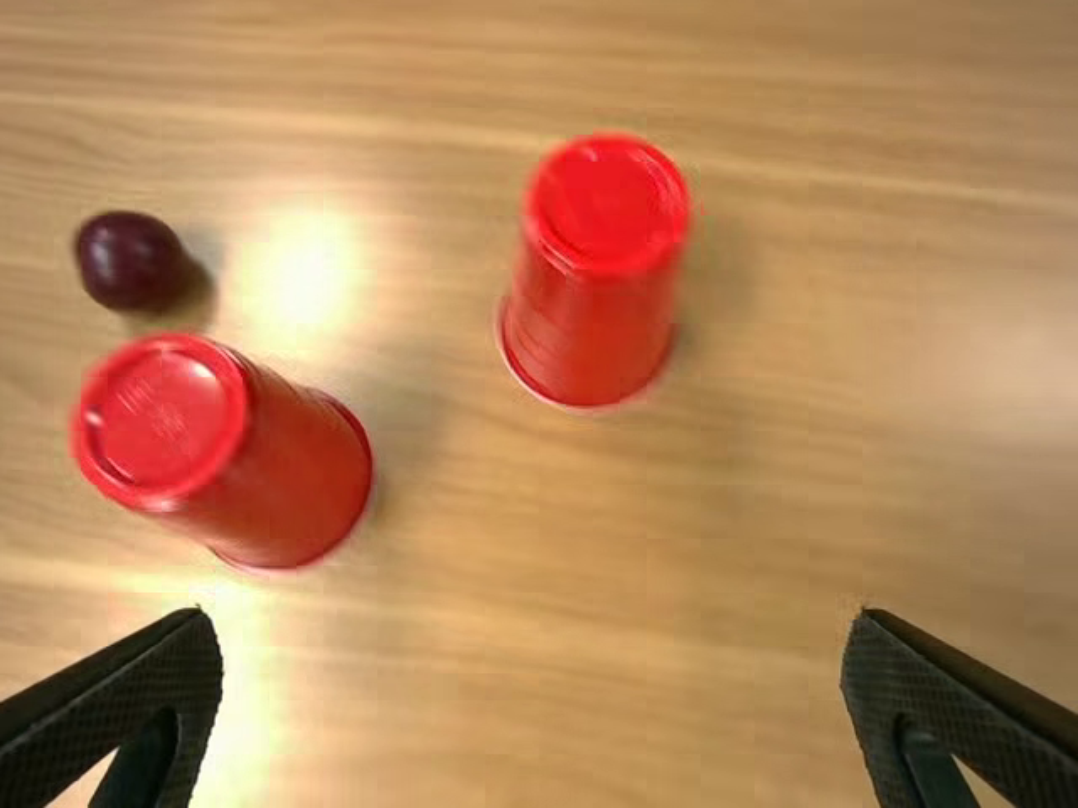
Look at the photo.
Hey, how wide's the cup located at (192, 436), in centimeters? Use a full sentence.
The real width of the cup located at (192, 436) is roughly 6.4 cm.

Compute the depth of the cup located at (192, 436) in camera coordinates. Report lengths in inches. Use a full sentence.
The camera is separated from the cup located at (192, 436) by 8.8 in.

